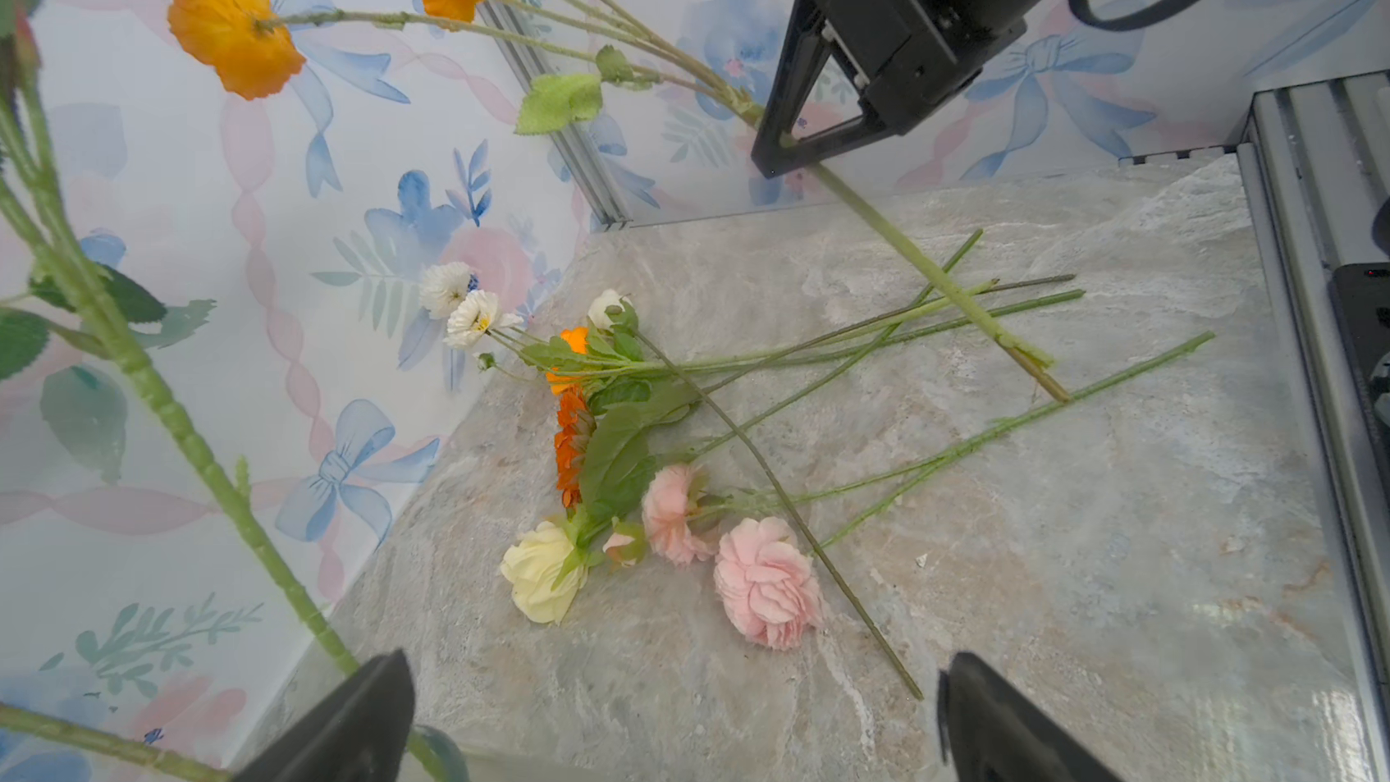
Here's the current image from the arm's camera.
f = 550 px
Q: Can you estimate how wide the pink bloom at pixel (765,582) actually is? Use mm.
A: ~61mm
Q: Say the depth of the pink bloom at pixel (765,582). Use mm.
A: ~334mm
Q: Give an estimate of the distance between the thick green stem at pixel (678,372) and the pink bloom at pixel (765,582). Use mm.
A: ~236mm
